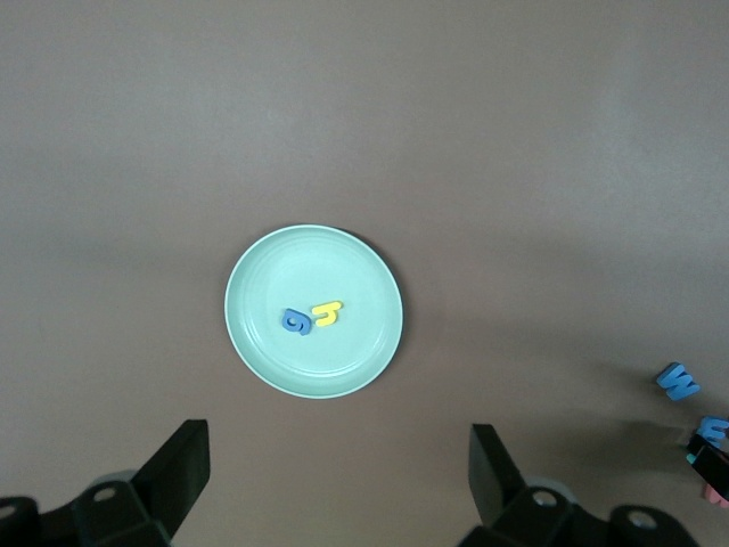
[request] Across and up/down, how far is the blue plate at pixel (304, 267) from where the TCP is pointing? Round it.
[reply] Left: 6cm, up: 5cm
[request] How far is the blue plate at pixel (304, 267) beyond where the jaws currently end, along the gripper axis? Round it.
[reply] Approx. 34cm
